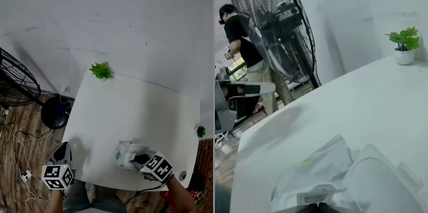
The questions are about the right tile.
How far off is the surface at (388, 63) from whoever took this picture? Roughly is fine. Reply in plain English. In camera coordinates, the surface at (388, 63) has a depth of 0.38 meters.
How far off is the surface at (358, 130) from whoever took this picture? Roughly is fine. Reply in plain English. In camera coordinates, the surface at (358, 130) has a depth of 0.20 meters.
How far off is the surface at (308, 103) from whoever took this picture? Roughly is fine. Reply in plain English. In camera coordinates, the surface at (308, 103) has a depth of 0.34 meters.
How far off is the surface at (376, 127) from whoever took this picture? Roughly is fine. Reply in plain English. In camera coordinates, the surface at (376, 127) has a depth of 0.19 meters.
How far off is the surface at (289, 53) from whoever took this picture? Roughly is fine. Reply in plain English. In camera coordinates, the surface at (289, 53) has a depth of 0.76 meters.
How far off is the surface at (357, 46) from whoever took this picture? Roughly is fine. Reply in plain English. In camera coordinates, the surface at (357, 46) has a depth of 0.61 meters.
Checking: how far is the surface at (392, 153) from the surface at (376, 127)? Roughly is fine. Reply in plain English. The distance of the surface at (392, 153) from the surface at (376, 127) is about 0.05 meters.
